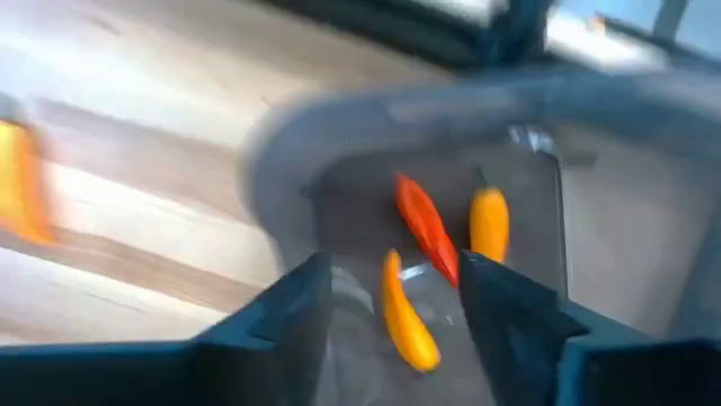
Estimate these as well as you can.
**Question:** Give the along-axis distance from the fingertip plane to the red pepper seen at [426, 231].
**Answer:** Roughly 2 in.

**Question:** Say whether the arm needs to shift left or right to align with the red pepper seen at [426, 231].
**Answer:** Right.

